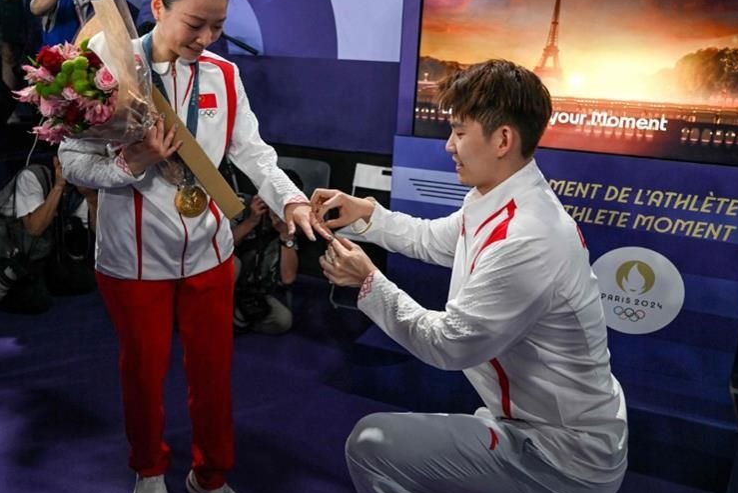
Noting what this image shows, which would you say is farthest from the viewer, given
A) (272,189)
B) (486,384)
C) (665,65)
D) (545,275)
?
(665,65)

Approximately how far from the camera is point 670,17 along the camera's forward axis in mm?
2978

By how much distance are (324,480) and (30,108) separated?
470 centimetres

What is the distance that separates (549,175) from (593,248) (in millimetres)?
433

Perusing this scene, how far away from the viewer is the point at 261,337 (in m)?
3.80

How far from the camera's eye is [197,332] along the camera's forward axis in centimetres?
213

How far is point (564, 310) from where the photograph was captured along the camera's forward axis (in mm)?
1601

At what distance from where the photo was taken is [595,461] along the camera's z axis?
64.6 inches

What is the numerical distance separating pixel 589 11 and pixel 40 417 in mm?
3278

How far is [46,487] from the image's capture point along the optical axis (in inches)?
97.2

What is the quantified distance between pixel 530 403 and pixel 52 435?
2.19 meters

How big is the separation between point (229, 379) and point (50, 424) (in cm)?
121

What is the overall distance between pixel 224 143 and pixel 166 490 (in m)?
1.33

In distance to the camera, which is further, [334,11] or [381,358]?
[334,11]

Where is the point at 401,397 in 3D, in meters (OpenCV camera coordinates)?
(0.16, 0.76, 3.21)

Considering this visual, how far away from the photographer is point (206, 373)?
2.18 meters

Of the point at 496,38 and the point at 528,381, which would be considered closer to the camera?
the point at 528,381

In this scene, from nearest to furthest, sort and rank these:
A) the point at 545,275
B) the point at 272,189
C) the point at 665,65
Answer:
the point at 545,275, the point at 272,189, the point at 665,65

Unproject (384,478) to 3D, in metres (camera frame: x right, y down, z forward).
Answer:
(0.04, 0.63, 1.73)

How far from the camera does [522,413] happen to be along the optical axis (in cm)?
171

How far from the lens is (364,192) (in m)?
4.35

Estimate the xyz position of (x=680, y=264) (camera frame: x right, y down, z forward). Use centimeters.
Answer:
(150, 8, 308)
